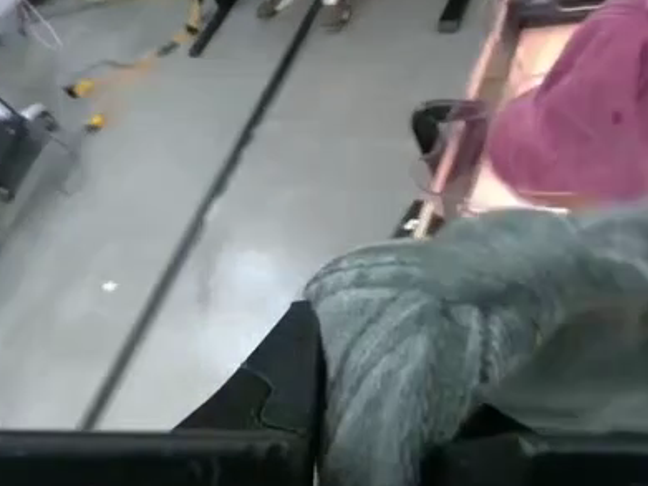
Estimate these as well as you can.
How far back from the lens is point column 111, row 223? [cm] Looks like 227.0 centimetres.
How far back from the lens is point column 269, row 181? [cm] Looks like 199.3 centimetres.
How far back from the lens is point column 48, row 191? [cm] Looks like 264.5 centimetres.
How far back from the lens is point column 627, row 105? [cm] Looks like 35.0 centimetres.
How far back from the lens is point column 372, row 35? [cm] Looks like 222.7 centimetres.
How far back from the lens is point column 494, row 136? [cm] Looks like 52.8 centimetres.
